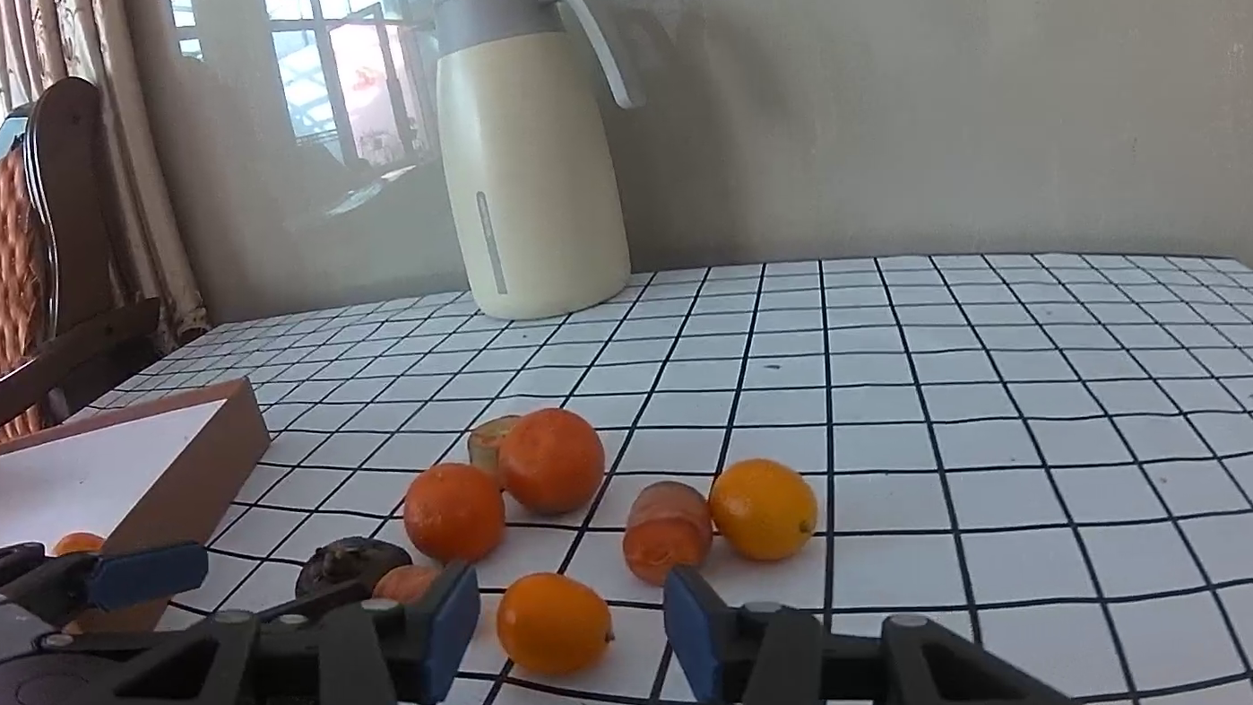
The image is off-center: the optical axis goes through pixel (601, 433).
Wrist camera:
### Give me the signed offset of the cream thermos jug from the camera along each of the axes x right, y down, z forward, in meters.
(-0.033, -0.181, 0.460)

